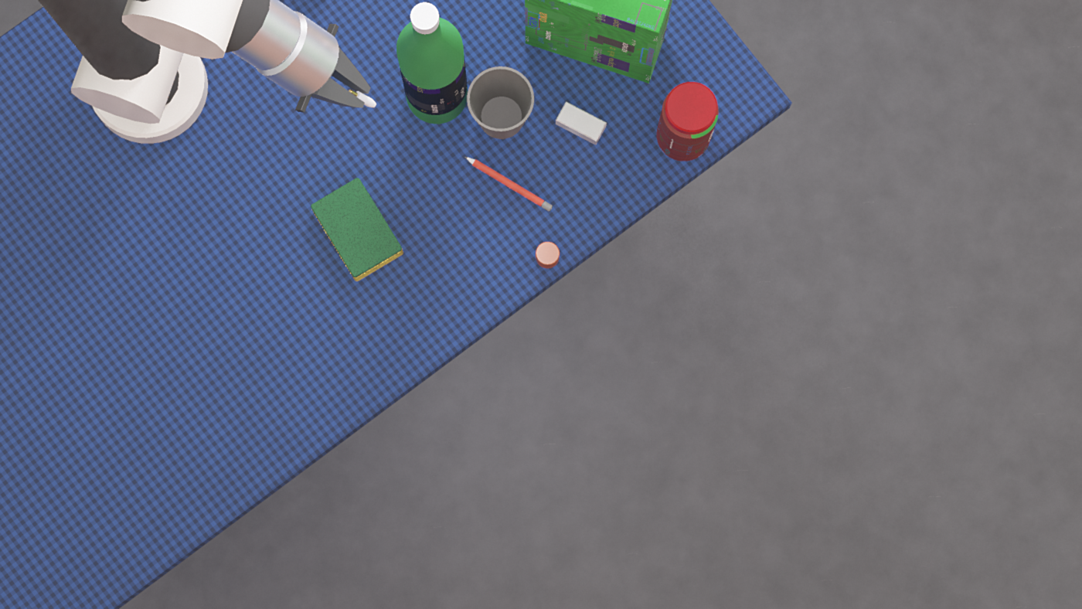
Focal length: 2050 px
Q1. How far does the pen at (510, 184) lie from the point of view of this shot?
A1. roughly 248 centimetres

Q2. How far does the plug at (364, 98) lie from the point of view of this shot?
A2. roughly 224 centimetres

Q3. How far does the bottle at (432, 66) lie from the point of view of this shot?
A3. roughly 230 centimetres

